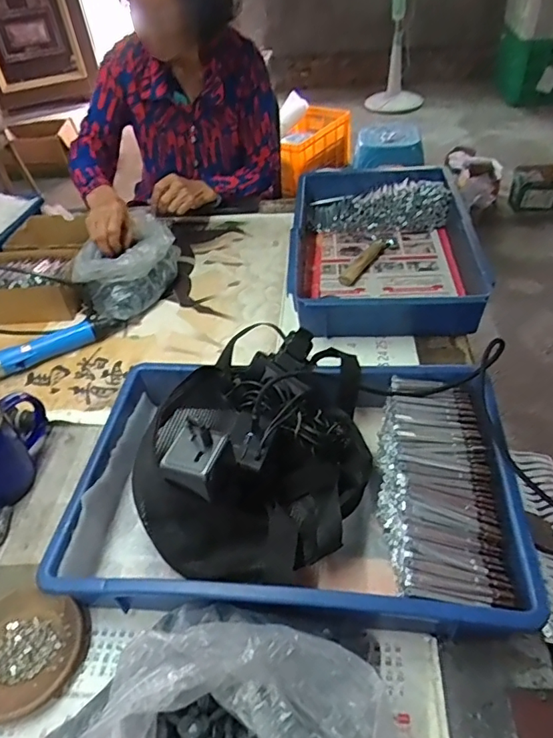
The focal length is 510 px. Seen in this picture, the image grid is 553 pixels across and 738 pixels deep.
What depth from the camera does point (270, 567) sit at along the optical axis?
1.528ft

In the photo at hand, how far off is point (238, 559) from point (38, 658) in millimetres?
200

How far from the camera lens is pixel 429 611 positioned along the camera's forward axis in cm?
40.5

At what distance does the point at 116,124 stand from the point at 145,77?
10.7 centimetres

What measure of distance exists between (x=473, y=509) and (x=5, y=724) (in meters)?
0.447

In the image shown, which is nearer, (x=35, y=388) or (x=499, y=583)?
(x=499, y=583)

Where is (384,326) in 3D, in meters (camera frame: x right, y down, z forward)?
(0.157, -0.062, 0.745)

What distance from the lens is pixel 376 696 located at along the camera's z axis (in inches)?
14.34

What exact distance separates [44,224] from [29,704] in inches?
31.44

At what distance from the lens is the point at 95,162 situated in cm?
92.3

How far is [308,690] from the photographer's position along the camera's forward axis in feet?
1.228

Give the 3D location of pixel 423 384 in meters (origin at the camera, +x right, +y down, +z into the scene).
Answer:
(0.167, 0.017, 0.579)

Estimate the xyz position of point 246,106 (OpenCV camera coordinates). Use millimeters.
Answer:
(-60, -533, 1039)

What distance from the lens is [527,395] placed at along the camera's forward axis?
1.470 m

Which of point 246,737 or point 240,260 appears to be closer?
point 246,737

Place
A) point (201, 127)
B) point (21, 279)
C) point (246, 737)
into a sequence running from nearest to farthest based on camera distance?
point (246, 737), point (21, 279), point (201, 127)

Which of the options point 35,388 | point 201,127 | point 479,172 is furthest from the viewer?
point 479,172

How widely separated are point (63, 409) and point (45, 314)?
231 millimetres

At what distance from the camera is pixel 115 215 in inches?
31.96

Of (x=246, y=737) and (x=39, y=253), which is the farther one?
(x=39, y=253)

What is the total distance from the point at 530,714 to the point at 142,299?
69.9 centimetres

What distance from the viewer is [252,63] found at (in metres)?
1.008

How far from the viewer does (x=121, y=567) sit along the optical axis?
0.526 m
